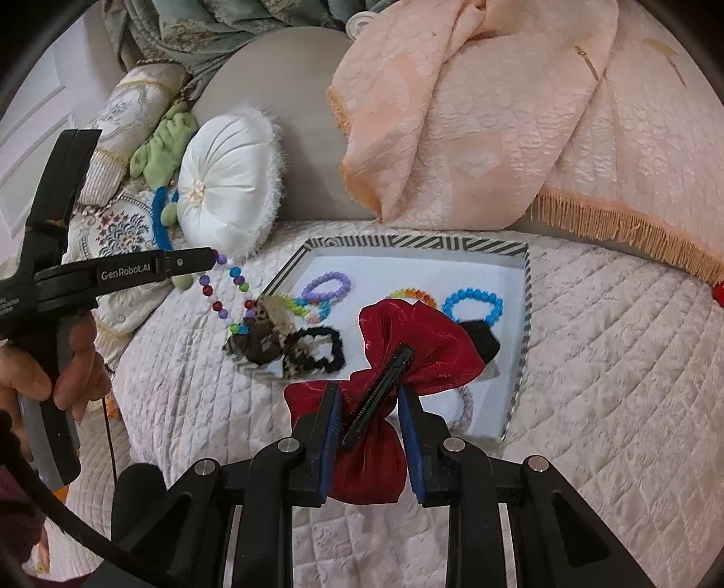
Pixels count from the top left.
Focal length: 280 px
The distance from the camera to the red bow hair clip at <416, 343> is 128 mm.
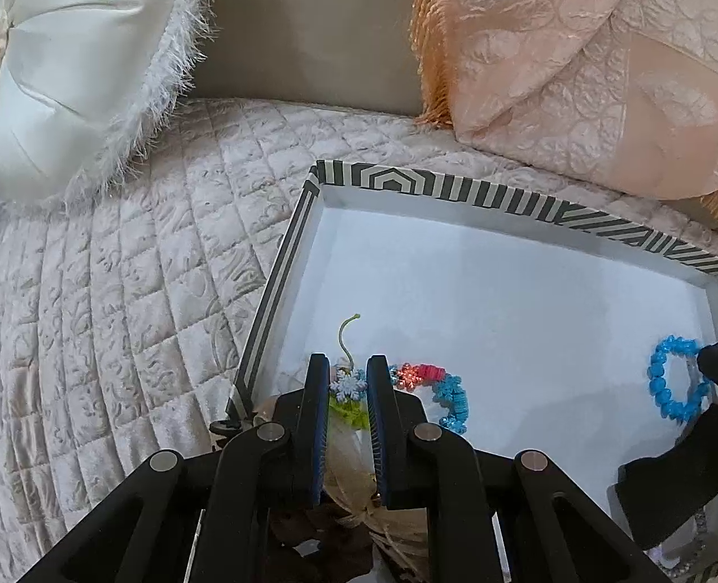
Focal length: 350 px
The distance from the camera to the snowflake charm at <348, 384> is 154 mm.
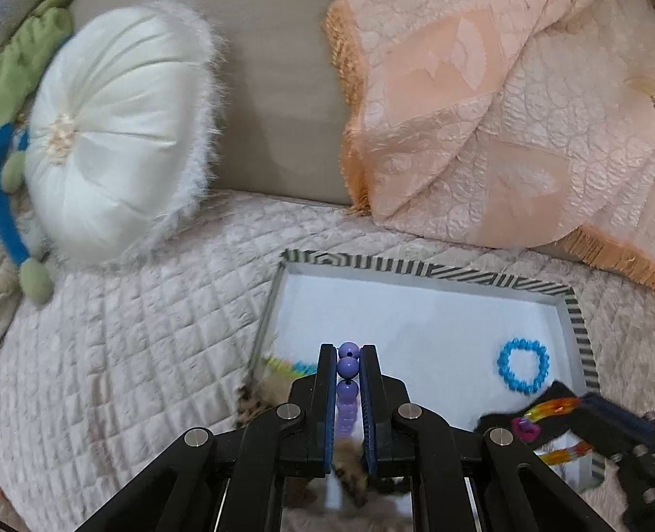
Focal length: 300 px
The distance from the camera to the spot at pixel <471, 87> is 232 mm.
